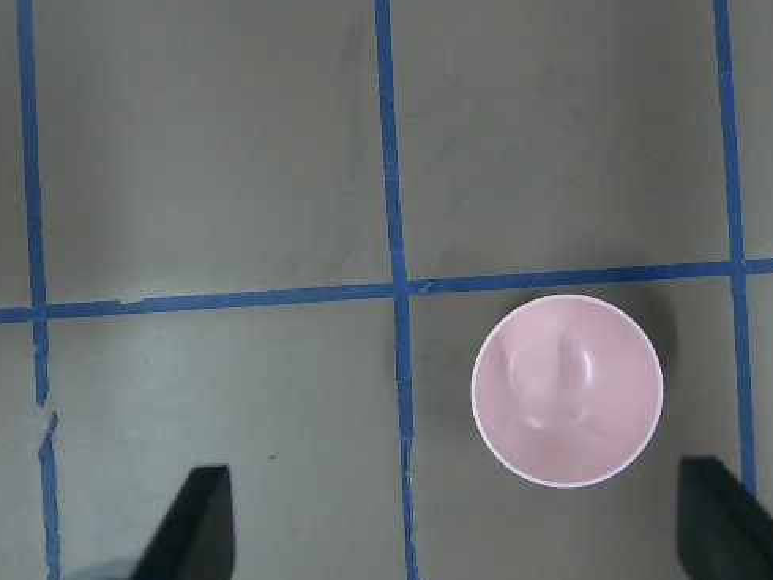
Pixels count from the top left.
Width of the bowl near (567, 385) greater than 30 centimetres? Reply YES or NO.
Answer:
NO
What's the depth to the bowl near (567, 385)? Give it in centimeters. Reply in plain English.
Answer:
Roughly 50.8 centimetres.
